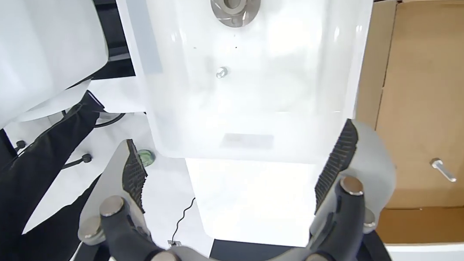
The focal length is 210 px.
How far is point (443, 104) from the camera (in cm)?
24.5
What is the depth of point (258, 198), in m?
0.377
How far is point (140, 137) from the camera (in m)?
1.232
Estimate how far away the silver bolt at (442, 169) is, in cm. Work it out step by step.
True size ≈ 3.9 cm
Endpoints: (432, 159), (455, 182)
Size in the image = sqrt((455 - 432)^2 + (182 - 159)^2) = 33 px
Depth = focal length * true size / size in the image = 210 * 3.9 / 33 = 24.8 cm
